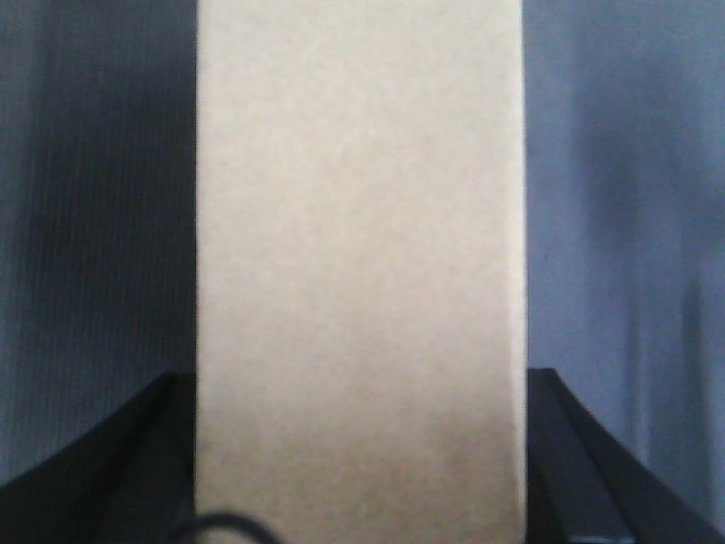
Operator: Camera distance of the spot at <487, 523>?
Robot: 0.076 meters
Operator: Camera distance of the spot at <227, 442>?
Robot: 0.078 meters
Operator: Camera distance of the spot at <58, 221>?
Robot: 0.177 meters
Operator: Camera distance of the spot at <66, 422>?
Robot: 0.189 meters
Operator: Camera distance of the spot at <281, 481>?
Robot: 0.077 meters
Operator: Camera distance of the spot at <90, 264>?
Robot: 0.180 meters
